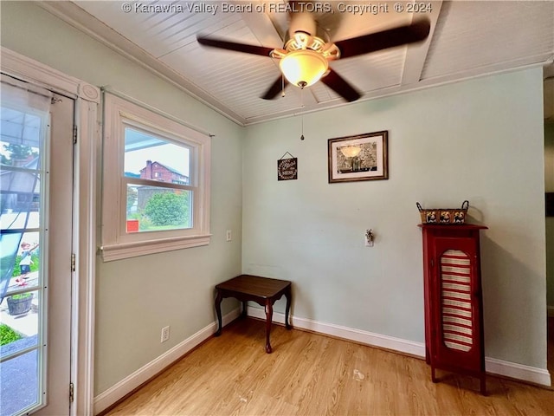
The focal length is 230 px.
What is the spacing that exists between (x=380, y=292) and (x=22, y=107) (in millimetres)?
2858

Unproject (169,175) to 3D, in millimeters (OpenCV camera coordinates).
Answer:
(-965, -291, 2035)

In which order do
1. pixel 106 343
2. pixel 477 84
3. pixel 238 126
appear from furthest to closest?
pixel 238 126, pixel 477 84, pixel 106 343

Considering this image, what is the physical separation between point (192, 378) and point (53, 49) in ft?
7.81

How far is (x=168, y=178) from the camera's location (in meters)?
2.02

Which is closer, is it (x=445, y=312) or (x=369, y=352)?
(x=445, y=312)

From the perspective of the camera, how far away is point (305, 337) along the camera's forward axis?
94.0 inches

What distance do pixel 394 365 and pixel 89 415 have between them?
2232mm

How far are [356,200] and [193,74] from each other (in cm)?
188

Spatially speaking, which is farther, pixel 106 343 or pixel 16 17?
pixel 106 343

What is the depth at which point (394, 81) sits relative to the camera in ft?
6.50

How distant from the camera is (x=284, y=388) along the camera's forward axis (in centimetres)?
170

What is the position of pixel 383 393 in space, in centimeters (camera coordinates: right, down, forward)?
(77, 134, 165)

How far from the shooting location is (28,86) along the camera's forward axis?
118cm

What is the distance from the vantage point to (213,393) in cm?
165

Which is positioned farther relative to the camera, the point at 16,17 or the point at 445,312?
the point at 445,312

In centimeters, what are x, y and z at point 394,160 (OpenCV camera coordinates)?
(112, -45, 217)

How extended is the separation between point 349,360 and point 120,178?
7.84 ft

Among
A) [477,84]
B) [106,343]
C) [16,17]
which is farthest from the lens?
[477,84]

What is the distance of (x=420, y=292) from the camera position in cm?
204

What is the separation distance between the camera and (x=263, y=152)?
111 inches

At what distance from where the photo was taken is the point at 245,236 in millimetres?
2912

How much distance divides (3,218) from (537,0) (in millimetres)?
3022
